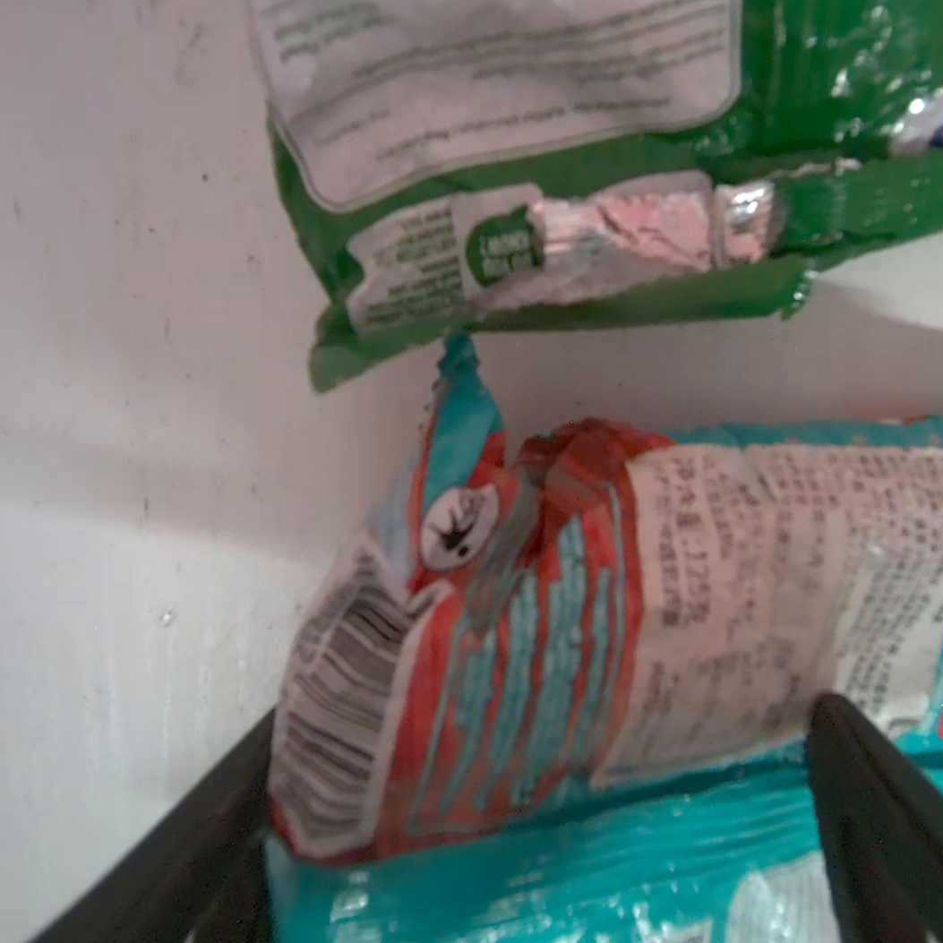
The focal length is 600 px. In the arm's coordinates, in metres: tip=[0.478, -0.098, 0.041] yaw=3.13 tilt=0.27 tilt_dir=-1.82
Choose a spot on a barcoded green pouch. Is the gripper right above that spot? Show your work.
Barcoded green pouch: pixel (625, 96)
Where the gripper would land: (539, 640)
Offset right in the picture ~ 0.009 m
Offset up in the picture ~ 0.088 m
Picture right, in the arm's axes = (cos(yaw), sin(yaw)) = (cos(3.13), sin(3.13)) = (-1.000, 0.012)
Picture up, in the arm's axes = (-sin(yaw), cos(yaw)) = (-0.012, -1.000)
Move = offset right * picture right + offset up * picture up = 0.009 * (-1.000, 0.012) + 0.088 * (-0.012, -1.000) = (-0.010, -0.088) m
New position = tip + move = (0.478, -0.098) + (-0.010, -0.088) = (0.468, -0.186) m
Distance to move = sqrt((-0.010)**2 + (-0.088)**2) = 0.089 m
Lined up (within 0.02 m)? 0.089 >= 0.02, so no
